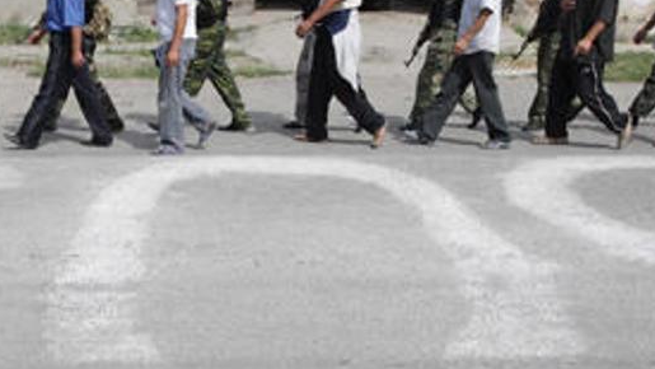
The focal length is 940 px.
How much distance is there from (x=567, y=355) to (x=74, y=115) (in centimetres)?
649

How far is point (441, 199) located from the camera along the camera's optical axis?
6.20 meters

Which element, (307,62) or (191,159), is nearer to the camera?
(191,159)

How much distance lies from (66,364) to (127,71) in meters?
8.66

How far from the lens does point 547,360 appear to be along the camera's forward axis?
4.07 m

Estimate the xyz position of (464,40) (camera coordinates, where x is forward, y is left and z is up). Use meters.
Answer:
(7.41, -1.07, 1.12)

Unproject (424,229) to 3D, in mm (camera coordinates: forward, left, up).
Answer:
(5585, -568, -267)

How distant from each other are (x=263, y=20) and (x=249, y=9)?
100cm

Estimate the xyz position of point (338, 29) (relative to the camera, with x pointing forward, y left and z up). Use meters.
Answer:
(7.55, -0.09, 1.24)

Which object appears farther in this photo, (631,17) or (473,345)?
(631,17)

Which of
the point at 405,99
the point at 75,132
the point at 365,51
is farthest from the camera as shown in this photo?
the point at 365,51

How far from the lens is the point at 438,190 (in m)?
6.40

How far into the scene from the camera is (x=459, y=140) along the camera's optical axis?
8.34 metres

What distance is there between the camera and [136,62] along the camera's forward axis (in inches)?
509

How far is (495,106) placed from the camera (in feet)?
25.2

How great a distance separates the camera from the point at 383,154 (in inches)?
294

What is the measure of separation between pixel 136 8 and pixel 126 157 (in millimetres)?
10645

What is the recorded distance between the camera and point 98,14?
8.04 metres

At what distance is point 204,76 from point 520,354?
4596mm

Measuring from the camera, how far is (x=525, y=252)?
528 centimetres

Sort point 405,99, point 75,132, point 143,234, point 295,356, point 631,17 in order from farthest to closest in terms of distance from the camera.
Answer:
point 631,17
point 405,99
point 75,132
point 143,234
point 295,356

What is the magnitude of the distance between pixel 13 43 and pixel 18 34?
56cm
